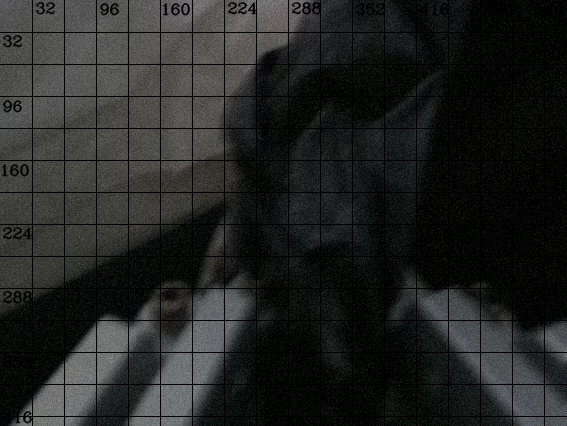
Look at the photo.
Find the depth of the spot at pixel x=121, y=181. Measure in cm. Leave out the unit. 31.0
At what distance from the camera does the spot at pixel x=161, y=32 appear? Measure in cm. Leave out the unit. 28.0
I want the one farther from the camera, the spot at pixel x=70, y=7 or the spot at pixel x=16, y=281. spot at pixel x=16, y=281
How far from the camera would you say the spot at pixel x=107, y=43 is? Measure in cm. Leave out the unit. 25.8
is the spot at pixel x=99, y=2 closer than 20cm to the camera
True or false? False
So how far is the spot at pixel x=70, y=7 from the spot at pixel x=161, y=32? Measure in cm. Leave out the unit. 6.0
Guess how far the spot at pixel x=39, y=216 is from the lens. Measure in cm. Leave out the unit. 26.9
